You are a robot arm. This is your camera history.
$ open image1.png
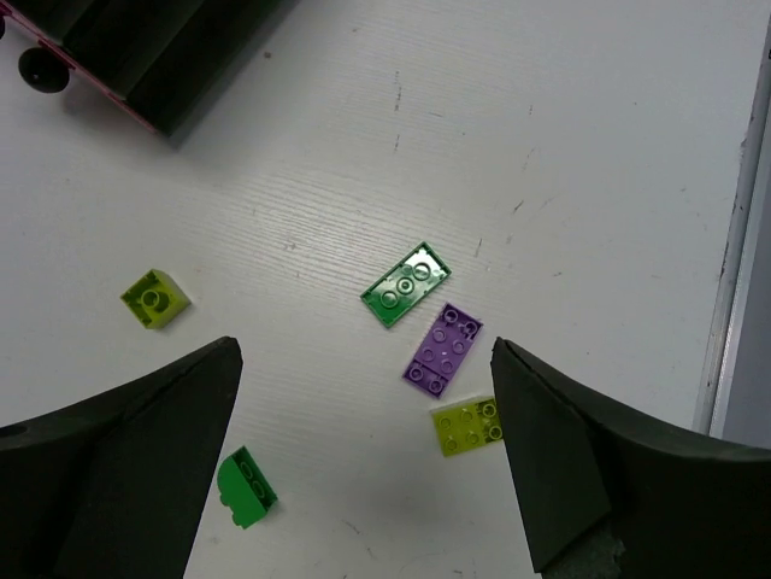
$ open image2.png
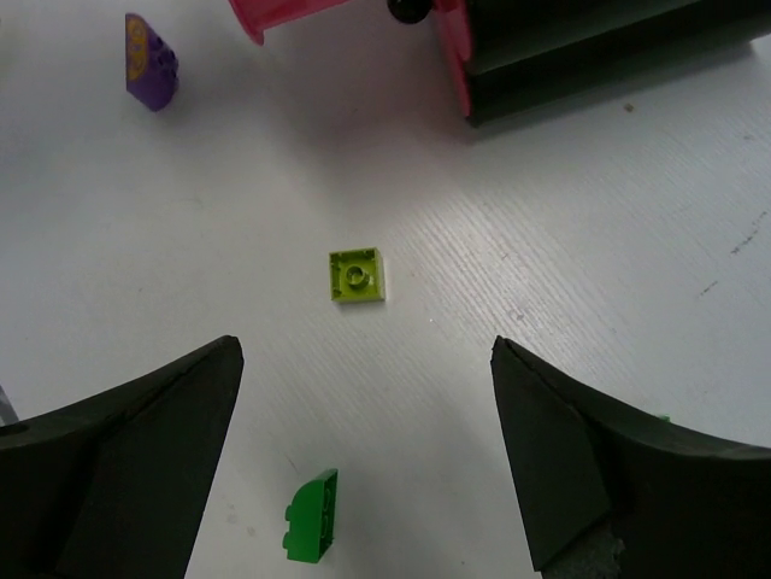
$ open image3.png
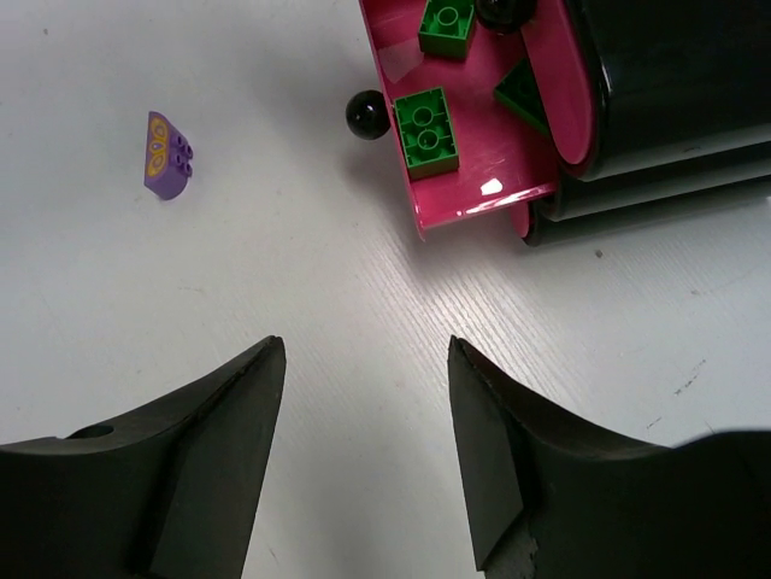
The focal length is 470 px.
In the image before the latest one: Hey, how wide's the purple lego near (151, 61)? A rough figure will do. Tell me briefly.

Maybe 0.04 meters.

